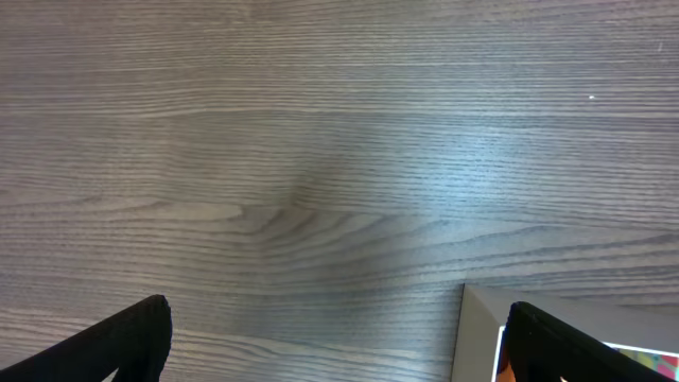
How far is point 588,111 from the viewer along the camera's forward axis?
0.936 ft

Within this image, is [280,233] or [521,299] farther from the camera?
[280,233]

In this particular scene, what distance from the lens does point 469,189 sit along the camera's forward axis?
297 millimetres

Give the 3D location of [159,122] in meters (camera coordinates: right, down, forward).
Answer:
(-0.175, -0.067, 0.330)

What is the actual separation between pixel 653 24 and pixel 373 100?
23.3cm

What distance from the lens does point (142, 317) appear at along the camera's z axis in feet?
0.268

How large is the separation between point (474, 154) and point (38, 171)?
42.5cm

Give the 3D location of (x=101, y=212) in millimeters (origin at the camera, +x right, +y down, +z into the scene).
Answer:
(-237, 20, 338)

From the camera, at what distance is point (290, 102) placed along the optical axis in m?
0.315

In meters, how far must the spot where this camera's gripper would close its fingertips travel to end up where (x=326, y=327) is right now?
0.236

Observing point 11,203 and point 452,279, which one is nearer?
point 452,279

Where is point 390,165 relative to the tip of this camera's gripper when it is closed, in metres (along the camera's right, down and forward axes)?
(0.045, -0.058, 0.210)

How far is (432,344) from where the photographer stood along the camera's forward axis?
30.2 cm

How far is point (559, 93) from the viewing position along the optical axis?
0.288 meters

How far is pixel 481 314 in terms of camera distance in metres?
0.244

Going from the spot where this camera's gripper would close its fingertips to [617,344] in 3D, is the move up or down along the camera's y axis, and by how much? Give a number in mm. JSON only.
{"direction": "down", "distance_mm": 55}

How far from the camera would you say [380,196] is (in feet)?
1.005

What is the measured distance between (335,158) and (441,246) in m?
0.121

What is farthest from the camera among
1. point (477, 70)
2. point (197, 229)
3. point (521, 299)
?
point (197, 229)

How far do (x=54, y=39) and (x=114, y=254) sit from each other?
0.224 metres

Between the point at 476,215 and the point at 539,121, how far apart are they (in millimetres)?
95

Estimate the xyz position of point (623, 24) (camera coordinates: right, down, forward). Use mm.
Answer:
(233, -138, 281)

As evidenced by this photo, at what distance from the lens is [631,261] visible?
0.283m

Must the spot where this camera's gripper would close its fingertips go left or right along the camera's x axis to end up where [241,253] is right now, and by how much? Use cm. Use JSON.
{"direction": "left", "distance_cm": 9.2}

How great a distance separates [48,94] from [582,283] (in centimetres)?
53.2

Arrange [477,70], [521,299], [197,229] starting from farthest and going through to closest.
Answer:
[197,229]
[477,70]
[521,299]

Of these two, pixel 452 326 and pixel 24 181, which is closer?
pixel 452 326
